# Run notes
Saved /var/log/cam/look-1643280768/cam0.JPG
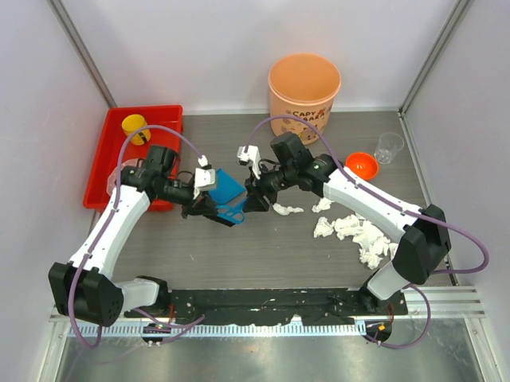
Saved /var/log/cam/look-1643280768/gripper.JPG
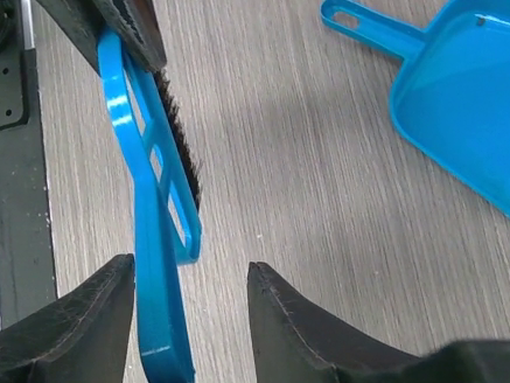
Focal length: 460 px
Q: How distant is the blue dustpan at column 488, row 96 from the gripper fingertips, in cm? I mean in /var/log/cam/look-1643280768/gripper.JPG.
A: 27.1 cm.
